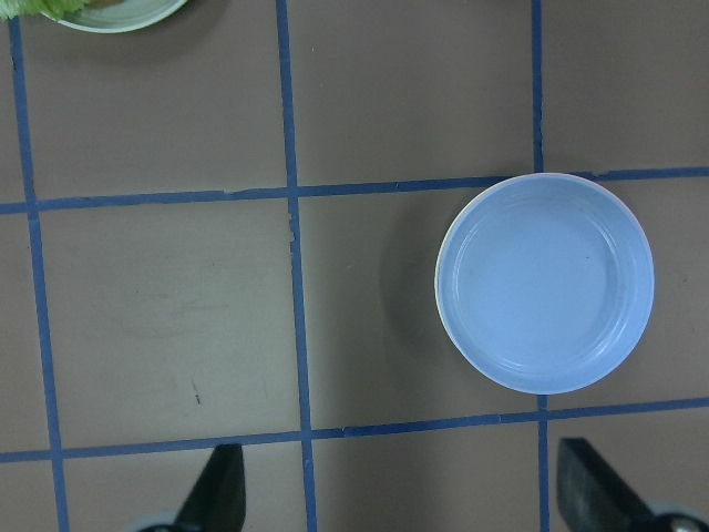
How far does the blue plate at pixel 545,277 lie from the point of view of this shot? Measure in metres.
Estimated at 0.513 metres.
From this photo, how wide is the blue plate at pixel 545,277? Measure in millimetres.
Close to 211 millimetres.
